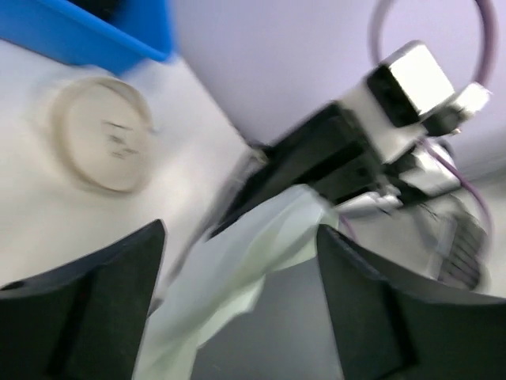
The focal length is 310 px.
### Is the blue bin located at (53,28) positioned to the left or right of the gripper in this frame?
left

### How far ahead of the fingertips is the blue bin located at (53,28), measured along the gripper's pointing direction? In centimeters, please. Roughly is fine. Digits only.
33

